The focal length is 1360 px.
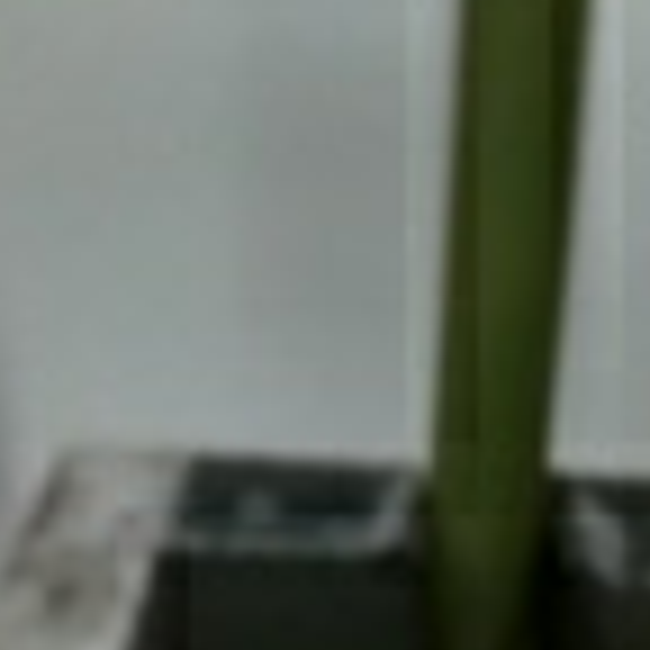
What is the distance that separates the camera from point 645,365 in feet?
0.931

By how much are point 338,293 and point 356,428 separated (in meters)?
0.031

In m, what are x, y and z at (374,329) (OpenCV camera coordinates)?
(0.010, 0.001, 0.285)

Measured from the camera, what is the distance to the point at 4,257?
0.936 feet

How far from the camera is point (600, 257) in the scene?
27.7 centimetres

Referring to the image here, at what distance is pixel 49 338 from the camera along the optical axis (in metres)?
0.291

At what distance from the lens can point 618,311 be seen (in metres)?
0.280

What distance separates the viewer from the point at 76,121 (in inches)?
10.80

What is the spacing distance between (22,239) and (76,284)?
1.4cm

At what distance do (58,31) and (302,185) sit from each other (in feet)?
0.178

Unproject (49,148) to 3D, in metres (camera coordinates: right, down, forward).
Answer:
(-0.054, -0.035, 0.277)

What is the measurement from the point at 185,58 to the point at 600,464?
12.1 cm

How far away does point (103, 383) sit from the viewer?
0.962ft

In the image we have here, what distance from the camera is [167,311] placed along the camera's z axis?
28.7 cm
